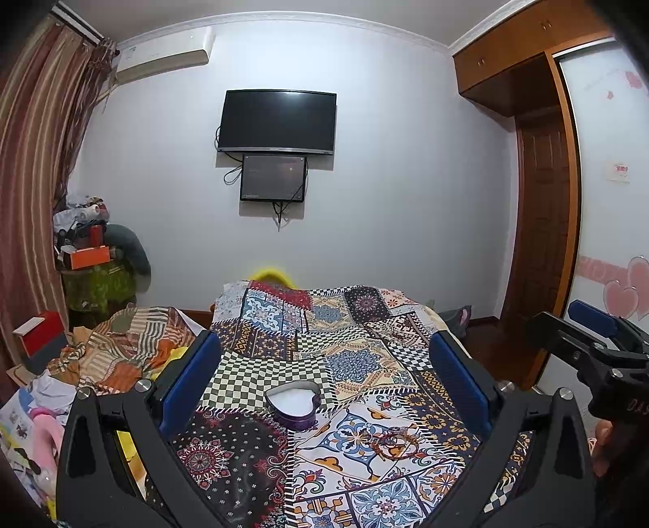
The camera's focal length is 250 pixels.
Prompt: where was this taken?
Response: a cluttered bedroom

Prompt: Measure the straight-line distance from the patterned bedspread at pixel (324,353) to the TV at pixel (278,121).
Response: The segment joining the patterned bedspread at pixel (324,353) and the TV at pixel (278,121) has a length of 136 centimetres.

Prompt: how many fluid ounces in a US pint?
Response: A US pint is 16 US fluid ounces.

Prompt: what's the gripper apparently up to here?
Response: possibly tidying up a bedroom

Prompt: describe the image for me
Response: A wide view over open dark gripper jaws with blue pads shows a patchwork-patterned bedspread with a purple heart-shaped box on it, clutter to the left, and black screens on a white wall.

